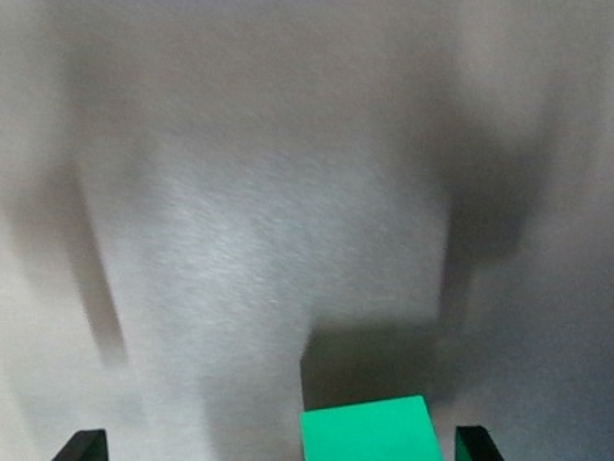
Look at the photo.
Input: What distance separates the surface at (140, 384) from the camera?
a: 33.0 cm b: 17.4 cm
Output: b
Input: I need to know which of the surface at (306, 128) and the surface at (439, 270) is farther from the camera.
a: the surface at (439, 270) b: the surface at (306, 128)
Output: a
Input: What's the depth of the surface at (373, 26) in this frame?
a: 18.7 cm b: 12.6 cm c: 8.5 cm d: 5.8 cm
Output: b
